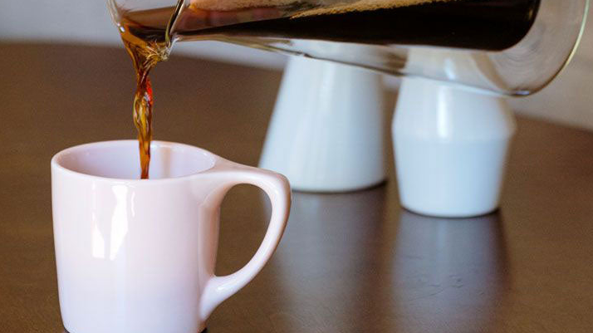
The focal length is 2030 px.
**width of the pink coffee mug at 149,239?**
11.3 centimetres.

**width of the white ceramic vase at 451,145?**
6.4 centimetres.

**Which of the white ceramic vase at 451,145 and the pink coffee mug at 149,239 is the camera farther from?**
The white ceramic vase.

